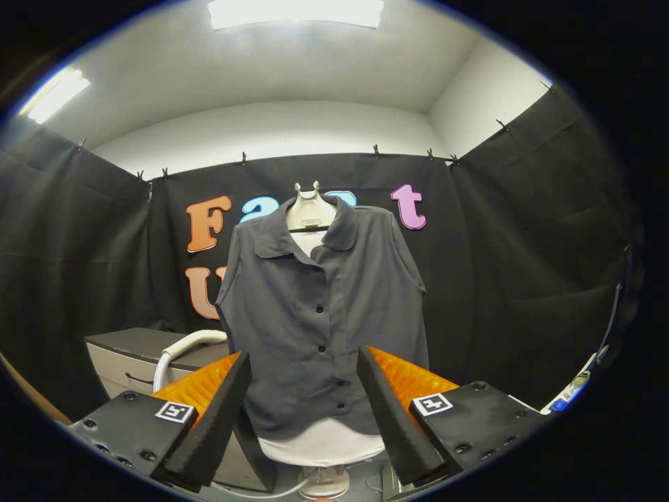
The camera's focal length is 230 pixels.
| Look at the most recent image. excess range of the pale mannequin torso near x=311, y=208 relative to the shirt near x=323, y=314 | 10.2 cm |
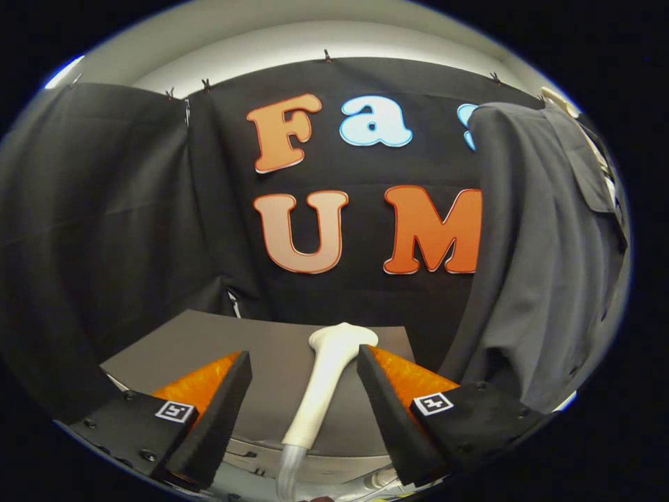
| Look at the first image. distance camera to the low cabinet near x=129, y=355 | 37.0 cm |
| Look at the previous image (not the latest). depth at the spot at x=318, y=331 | 44.9 cm |
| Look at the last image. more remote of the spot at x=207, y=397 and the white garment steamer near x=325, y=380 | the white garment steamer near x=325, y=380 |
